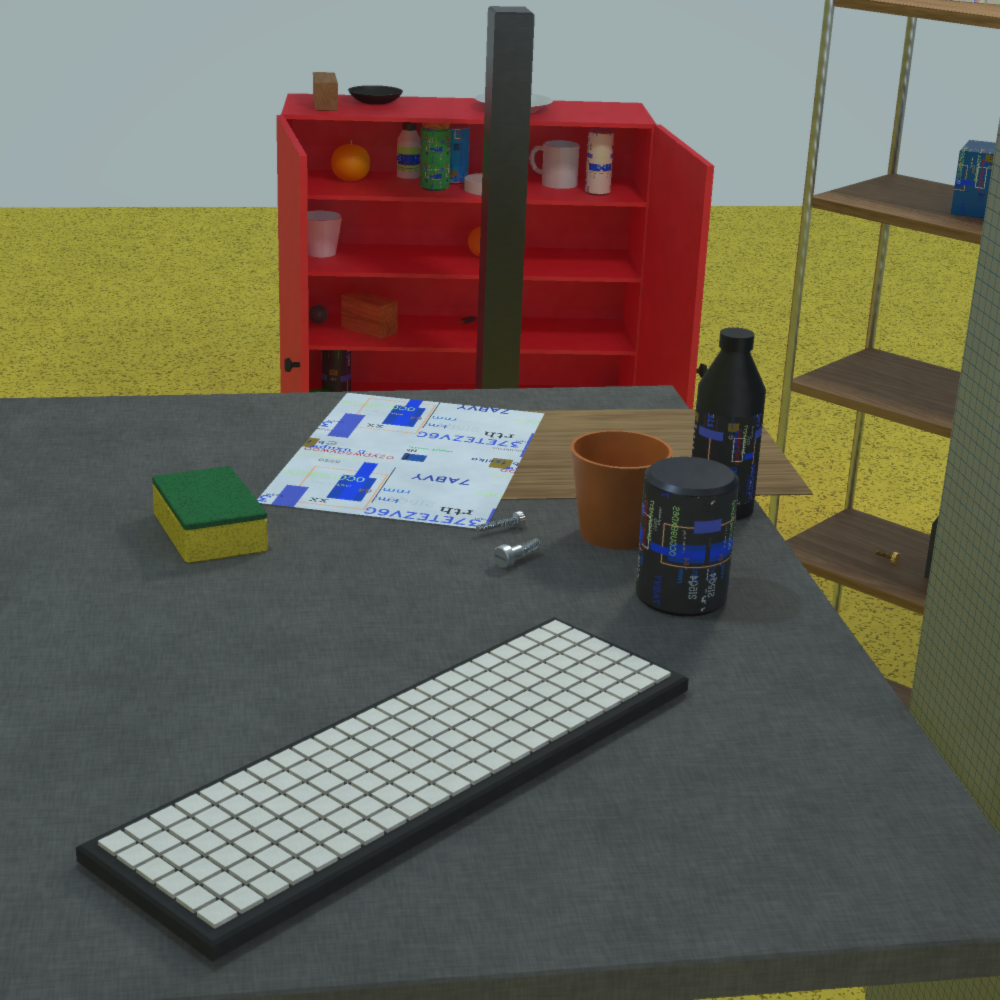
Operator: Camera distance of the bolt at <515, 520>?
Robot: ~1.49 m
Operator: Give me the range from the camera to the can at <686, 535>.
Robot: ~1.32 m
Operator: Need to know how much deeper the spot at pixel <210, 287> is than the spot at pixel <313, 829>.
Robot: ~4.07 m
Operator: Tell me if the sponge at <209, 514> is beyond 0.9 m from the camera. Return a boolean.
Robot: True
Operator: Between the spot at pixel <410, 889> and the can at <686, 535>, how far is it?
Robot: ~0.42 m
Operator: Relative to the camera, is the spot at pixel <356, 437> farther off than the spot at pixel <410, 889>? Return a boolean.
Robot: True
